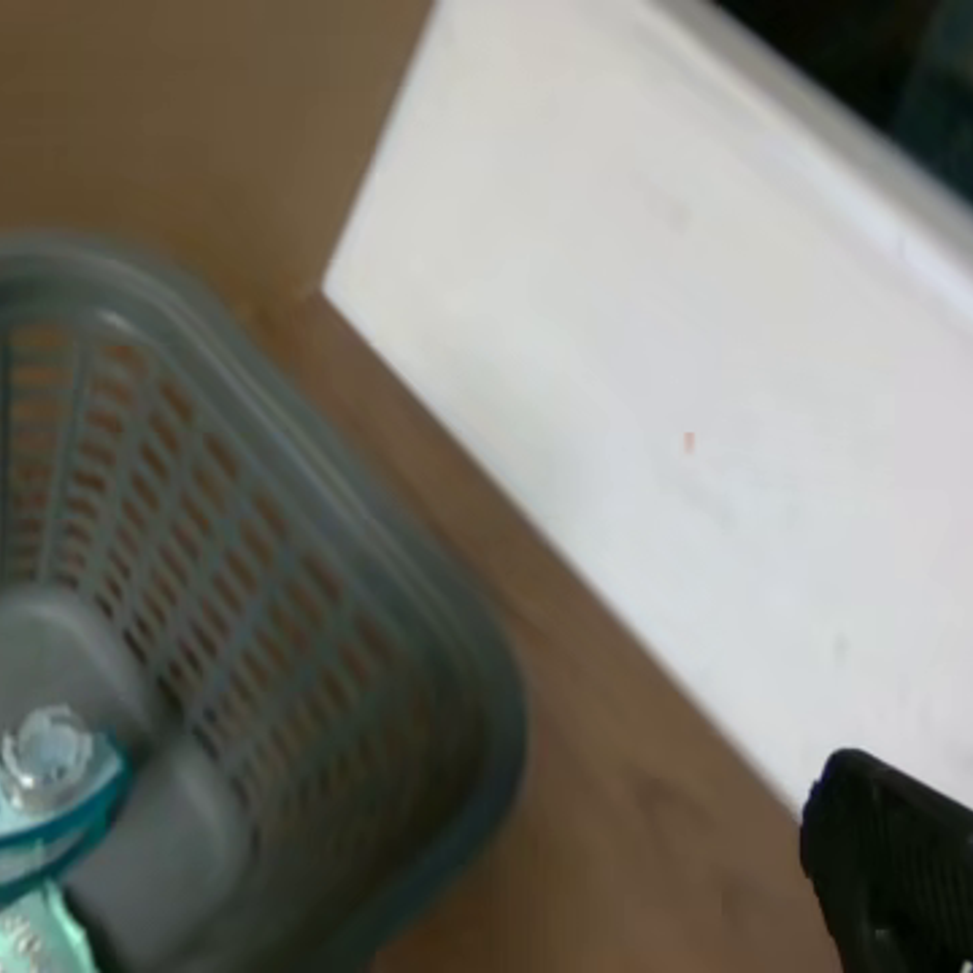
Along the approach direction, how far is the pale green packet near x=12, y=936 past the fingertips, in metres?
Around 0.202 metres forward.

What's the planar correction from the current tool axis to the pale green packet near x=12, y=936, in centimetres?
You'd move 17.2 centimetres to the left and 29.5 centimetres down.

